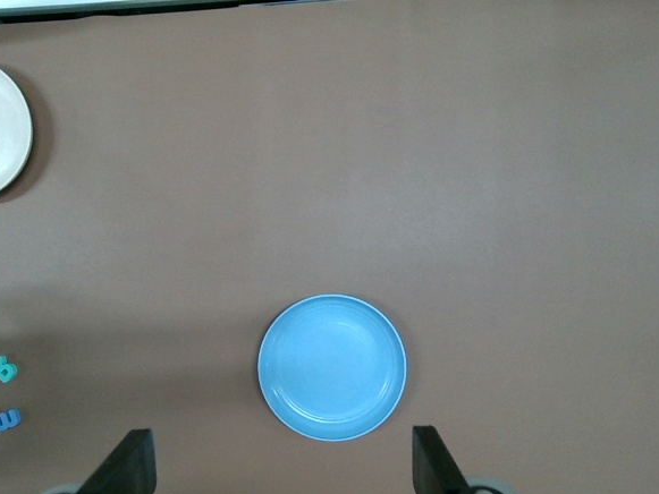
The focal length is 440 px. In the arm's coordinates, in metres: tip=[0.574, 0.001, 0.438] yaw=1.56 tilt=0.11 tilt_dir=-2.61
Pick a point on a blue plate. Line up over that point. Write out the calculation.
Blue plate: pixel (331, 359)
Spot straight below the gripper: (321, 312)
Error right in the image: about 0.014 m
Error up in the image: about -0.066 m
Image right, in the arm's axes = (cos(yaw), sin(yaw)) = (cos(1.56), sin(1.56)) = (0.011, 1.000)
Image up, in the arm's axes = (-sin(yaw), cos(yaw)) = (-1.000, 0.011)
Move = error right * image right + error up * image up = 0.014 * (0.011, 1.000) + (-0.066) * (-1.000, 0.011) = (0.066, 0.013) m
New position = tip + move = (0.574, 0.001) + (0.066, 0.013) = (0.640, 0.014) m
Length of the move = sqrt(0.066^2 + 0.013^2) = 0.067 m
Lined up already (within 0.02 m)? 0.067 >= 0.02, so no
